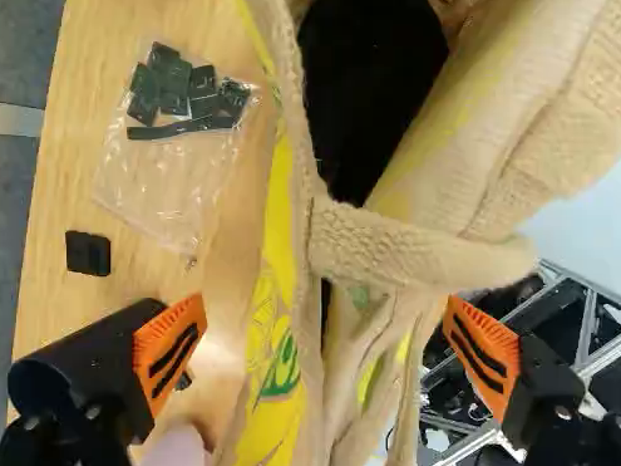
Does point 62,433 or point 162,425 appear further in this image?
point 162,425

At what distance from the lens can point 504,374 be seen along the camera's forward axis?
11.8 centimetres

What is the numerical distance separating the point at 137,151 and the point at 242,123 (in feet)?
0.483

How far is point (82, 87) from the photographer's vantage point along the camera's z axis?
40.1cm

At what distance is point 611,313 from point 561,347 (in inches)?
5.29

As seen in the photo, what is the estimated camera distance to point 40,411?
1.023ft

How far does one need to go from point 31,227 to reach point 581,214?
1.385 meters

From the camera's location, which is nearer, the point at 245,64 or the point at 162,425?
the point at 245,64

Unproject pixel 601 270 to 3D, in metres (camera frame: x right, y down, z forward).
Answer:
(0.985, 0.127, 0.965)

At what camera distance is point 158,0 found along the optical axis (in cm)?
36.7

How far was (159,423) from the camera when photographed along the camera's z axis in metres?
0.490

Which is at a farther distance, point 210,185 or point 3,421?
point 3,421

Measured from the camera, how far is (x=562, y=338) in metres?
0.662

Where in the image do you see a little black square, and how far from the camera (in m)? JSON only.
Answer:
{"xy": [88, 254], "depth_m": 0.437}

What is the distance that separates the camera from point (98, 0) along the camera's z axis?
0.378 meters

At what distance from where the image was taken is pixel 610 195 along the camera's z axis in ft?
3.013

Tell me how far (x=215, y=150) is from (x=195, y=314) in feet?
0.895

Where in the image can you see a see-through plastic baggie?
(162,184)

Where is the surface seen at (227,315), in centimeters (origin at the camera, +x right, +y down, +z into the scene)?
(-11.8, 11.9, 43.5)
